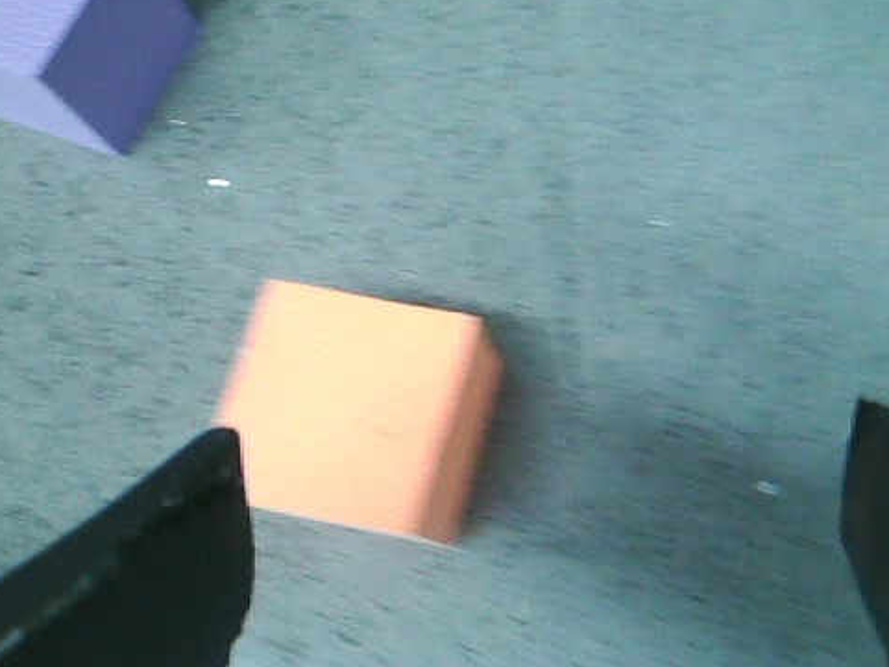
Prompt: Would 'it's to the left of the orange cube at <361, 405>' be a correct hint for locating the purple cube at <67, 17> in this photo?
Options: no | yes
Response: yes

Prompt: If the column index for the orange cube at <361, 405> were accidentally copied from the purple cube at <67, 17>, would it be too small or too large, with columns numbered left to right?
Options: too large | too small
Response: too small

